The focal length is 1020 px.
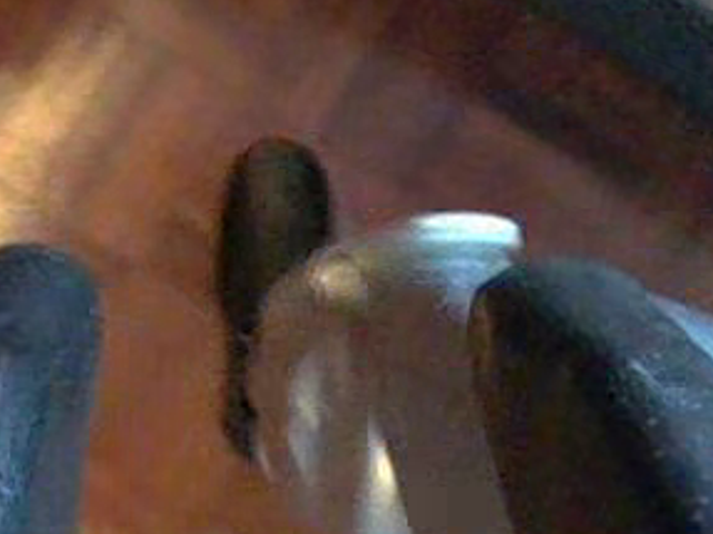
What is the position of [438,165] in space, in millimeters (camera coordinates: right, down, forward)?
(49, -66, 653)

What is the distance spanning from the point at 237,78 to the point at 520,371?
0.556 metres

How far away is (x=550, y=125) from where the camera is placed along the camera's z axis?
658mm

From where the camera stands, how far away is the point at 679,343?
84 millimetres

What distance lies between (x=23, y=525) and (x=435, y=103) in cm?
60.3

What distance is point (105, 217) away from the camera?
2.062 ft

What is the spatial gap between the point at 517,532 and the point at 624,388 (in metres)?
0.026

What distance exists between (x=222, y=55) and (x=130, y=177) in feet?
0.320

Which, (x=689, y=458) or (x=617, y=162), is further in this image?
(x=617, y=162)

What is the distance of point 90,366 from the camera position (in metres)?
0.087

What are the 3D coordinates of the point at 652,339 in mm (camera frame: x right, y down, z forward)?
(23, 6, 84)

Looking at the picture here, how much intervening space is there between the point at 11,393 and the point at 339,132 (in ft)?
1.910

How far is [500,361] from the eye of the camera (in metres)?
0.102

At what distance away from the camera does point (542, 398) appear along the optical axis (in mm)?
91

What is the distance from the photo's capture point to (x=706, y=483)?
0.069m

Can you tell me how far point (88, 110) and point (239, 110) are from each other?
97 millimetres

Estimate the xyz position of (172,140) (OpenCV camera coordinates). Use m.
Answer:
(-0.120, -0.082, 0.629)

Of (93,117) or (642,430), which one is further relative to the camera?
(93,117)

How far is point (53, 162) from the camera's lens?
62.1cm

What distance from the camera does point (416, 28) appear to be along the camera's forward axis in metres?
0.640

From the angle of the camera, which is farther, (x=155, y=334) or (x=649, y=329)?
(x=155, y=334)
